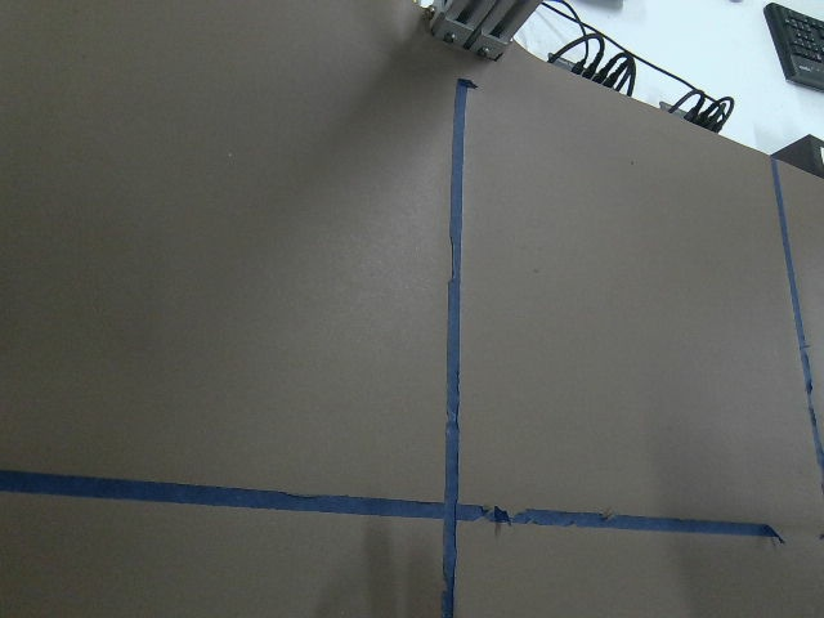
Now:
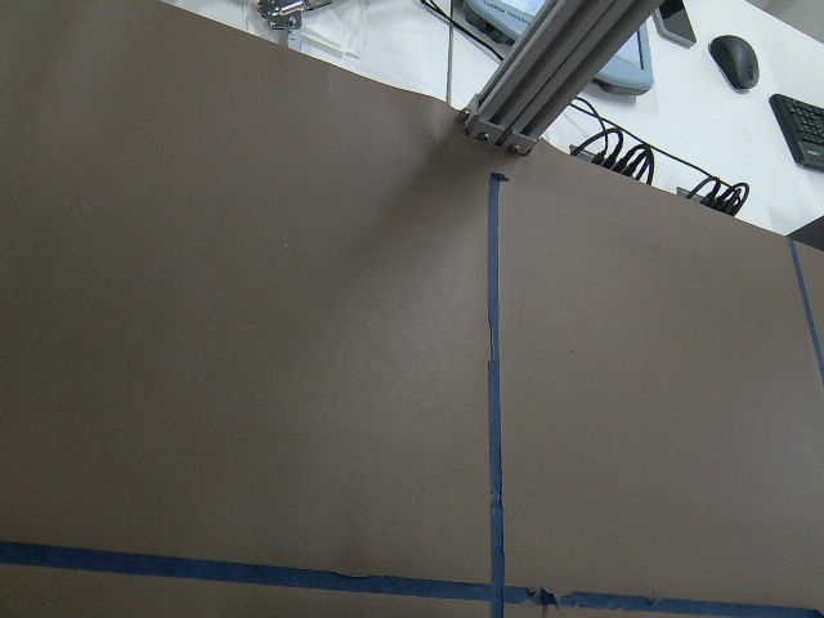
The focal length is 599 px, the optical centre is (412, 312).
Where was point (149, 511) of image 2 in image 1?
[85, 433]
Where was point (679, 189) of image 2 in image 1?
[662, 104]
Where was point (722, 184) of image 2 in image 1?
[707, 98]
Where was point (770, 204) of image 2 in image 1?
[755, 121]
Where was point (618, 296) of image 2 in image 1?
[589, 214]
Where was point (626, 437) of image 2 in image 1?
[589, 358]
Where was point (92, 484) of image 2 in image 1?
[20, 406]
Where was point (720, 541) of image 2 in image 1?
[677, 460]
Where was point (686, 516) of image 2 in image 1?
[645, 436]
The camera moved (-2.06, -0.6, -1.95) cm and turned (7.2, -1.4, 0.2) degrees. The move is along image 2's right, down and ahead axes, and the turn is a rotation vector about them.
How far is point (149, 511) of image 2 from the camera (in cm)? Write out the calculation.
Same point in image 1: (85, 433)
Lens distortion: small
With the camera's turn undone = (85, 433) rotated by (-7.2, 1.4, -0.2) degrees = (94, 513)
Disparity in x = 94 − 149 = -55 px
Pixels from centre = 94 − 412 = -318 px
Depth = (focal length × move right − pixels from centre × move ahead) / disparity = (599 × (-2.06) − (-318) × (-1.95)) / (-55) = (-1233.94 − 620.1) / (-55) = -1854.04 / (-55) = 33.7 cm
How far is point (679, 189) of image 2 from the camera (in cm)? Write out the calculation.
Same point in image 1: (662, 104)
Lens distortion: small
With the camera's turn undone = (662, 104) rotated by (-7.2, 1.4, -0.2) degrees = (670, 183)
Disparity in x = 670 − 679 = -9 px, too small to triangulate
Depth by eye ≈ 80.9 cm
